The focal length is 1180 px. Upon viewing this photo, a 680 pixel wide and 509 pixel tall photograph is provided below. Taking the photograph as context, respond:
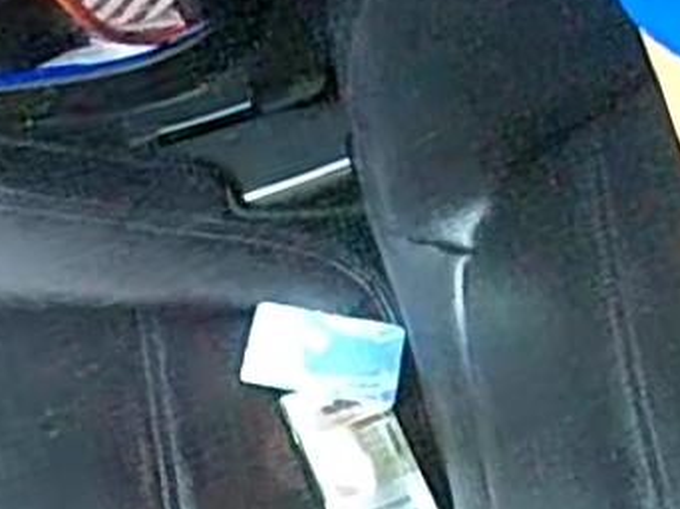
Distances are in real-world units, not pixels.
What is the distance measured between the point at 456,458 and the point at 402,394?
0.065 metres

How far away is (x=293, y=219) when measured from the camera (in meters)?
0.686

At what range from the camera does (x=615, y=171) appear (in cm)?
49.0

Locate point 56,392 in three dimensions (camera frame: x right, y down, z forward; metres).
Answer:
(-0.154, 0.075, 0.645)

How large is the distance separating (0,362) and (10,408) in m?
0.027

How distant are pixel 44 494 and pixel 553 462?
0.271m

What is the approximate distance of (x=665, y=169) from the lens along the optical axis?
465 mm

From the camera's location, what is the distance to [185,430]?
2.119ft

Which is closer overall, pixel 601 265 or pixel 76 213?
pixel 601 265

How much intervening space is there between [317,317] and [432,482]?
0.114 metres

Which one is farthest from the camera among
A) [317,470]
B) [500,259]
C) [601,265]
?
[317,470]

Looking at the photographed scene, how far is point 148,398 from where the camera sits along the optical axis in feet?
2.135

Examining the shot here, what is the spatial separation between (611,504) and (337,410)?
0.193 m

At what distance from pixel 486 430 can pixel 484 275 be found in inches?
3.03

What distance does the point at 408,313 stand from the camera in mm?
635

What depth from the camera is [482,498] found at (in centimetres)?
57.8

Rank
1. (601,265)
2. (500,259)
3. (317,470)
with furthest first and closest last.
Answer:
(317,470) → (500,259) → (601,265)

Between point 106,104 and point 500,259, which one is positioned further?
point 106,104

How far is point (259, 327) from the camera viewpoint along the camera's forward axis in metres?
0.670

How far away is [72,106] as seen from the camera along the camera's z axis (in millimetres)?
686

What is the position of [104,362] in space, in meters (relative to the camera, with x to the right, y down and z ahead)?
(-0.130, 0.060, 0.655)

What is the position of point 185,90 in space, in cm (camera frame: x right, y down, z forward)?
(-8.8, -9.3, 68.9)

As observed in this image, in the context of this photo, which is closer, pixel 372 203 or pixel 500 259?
pixel 500 259
